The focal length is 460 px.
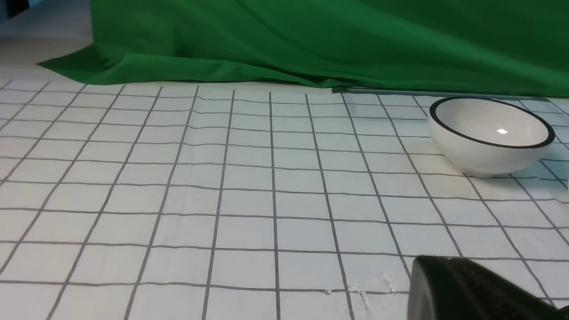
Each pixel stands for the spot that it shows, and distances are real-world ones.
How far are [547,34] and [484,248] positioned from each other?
0.40 metres

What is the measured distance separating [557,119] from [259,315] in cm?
49.2

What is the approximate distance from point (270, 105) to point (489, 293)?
0.49 metres

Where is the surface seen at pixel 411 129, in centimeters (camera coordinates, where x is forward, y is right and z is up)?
(54.6, 14.7, 3.6)

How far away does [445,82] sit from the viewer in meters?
0.65

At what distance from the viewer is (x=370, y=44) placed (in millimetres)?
623

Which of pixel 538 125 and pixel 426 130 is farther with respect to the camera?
pixel 426 130

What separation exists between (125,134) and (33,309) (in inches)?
9.10

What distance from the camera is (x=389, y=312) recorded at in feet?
1.01

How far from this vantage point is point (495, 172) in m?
0.43

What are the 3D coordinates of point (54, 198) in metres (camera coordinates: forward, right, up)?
(0.383, -0.190, -0.032)

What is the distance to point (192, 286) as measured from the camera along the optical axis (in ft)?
1.03

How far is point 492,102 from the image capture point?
1.633 feet

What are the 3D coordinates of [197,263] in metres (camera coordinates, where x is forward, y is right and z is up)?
(0.332, -0.063, -0.074)

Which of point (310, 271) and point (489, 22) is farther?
point (489, 22)

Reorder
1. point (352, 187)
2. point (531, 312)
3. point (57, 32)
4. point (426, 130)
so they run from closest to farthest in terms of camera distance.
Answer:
point (531, 312)
point (352, 187)
point (426, 130)
point (57, 32)

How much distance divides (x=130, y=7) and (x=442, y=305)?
1.927ft

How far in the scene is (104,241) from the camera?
1.128 feet

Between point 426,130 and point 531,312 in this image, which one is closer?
point 531,312

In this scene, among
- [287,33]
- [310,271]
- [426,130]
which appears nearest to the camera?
[310,271]

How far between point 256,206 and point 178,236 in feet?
0.24

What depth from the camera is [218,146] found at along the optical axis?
477mm

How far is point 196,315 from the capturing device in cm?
29.2
